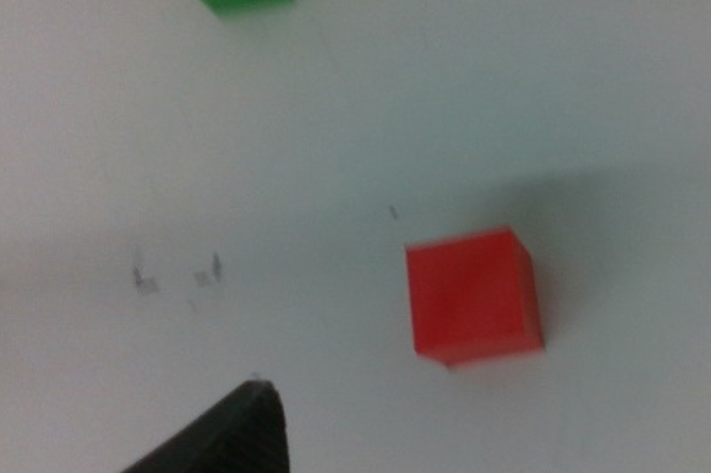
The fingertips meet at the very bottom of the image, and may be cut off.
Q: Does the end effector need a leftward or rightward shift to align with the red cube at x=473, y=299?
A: left
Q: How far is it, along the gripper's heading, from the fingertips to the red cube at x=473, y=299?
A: about 211 millimetres
